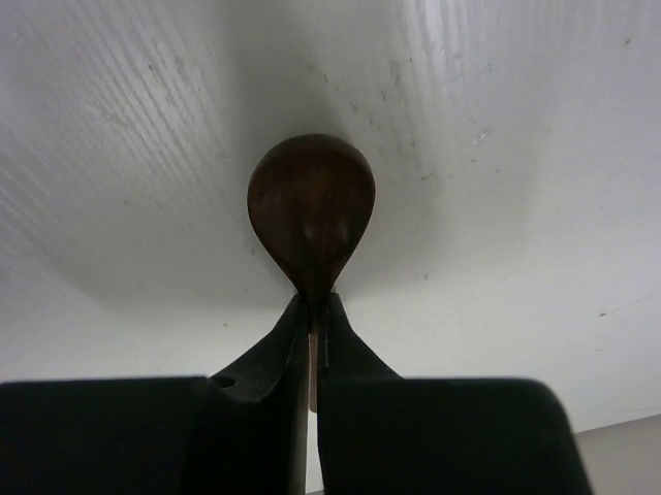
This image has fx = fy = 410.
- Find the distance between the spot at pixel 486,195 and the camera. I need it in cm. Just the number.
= 12.1
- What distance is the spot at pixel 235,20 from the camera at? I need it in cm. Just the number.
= 7.9
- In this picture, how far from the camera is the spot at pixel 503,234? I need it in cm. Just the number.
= 13.4
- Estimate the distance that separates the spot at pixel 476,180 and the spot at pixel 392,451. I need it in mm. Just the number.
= 100
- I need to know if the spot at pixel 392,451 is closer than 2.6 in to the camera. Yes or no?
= yes
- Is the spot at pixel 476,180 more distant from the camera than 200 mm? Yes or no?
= no
